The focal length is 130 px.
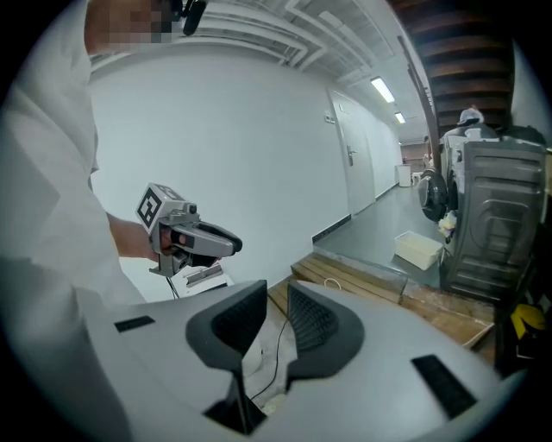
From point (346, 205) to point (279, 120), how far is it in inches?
57.55

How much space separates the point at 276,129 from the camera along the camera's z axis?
1091 mm

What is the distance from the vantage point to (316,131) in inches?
53.57

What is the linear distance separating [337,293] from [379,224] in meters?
1.990

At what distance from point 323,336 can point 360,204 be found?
2.474 m

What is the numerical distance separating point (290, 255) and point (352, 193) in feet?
4.665

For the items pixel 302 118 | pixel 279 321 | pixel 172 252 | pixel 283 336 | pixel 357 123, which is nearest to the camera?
pixel 172 252

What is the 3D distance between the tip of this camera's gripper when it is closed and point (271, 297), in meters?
1.252

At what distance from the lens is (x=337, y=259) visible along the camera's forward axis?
1222mm

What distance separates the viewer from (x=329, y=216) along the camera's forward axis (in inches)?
63.52

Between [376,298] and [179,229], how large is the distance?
115.3 centimetres

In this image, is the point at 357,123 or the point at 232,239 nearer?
the point at 232,239

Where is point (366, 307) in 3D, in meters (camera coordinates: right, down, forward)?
(0.058, 0.056, 0.064)

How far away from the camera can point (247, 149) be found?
3.231ft

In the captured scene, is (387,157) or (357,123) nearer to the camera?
(357,123)

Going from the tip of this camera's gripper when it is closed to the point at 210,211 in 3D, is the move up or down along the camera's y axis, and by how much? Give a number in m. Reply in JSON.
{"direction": "up", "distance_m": 0.111}

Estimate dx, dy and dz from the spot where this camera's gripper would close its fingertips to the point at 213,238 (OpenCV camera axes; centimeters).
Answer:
(-8.5, -2.5, 7.1)

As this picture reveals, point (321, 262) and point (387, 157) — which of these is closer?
point (321, 262)

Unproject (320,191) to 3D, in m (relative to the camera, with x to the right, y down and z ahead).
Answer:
(0.516, -0.336, 1.469)

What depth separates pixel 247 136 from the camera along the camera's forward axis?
96.8 cm

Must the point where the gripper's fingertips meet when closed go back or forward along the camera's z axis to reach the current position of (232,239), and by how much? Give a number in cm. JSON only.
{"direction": "forward", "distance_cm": 9.7}

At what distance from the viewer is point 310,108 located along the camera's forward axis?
4.181 ft

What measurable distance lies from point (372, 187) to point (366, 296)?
237.6 centimetres

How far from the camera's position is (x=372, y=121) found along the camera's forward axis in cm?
226.6

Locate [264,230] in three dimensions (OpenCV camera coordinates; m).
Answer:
(-0.111, 0.101, 1.155)

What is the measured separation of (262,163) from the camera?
3.512 feet

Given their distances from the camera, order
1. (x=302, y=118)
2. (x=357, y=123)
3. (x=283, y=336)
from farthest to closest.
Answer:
(x=357, y=123), (x=302, y=118), (x=283, y=336)
